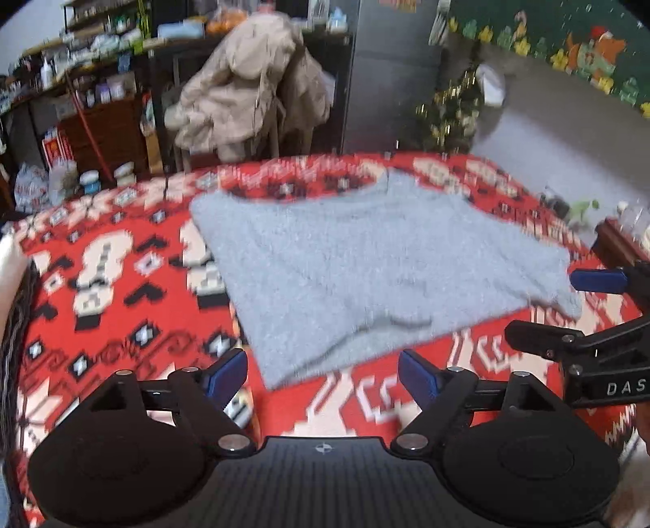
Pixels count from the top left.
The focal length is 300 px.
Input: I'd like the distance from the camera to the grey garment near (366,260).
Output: About 27.6 cm
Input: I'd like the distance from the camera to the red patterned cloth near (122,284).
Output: About 24.7 cm
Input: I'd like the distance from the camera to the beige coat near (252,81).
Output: About 76.0 cm
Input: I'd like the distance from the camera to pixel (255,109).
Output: About 79.9 cm
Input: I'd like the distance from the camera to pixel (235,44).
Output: About 71.0 cm
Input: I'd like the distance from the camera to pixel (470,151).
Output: About 133.5 cm
